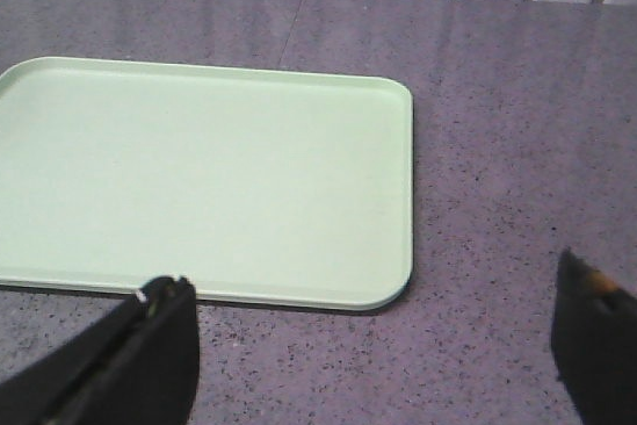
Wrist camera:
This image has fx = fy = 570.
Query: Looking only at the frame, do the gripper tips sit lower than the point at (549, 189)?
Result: yes
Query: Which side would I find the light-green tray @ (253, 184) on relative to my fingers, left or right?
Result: left
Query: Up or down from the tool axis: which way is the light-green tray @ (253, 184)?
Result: down
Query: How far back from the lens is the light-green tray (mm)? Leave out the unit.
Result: 432
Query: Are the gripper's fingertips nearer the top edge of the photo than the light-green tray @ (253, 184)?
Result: no
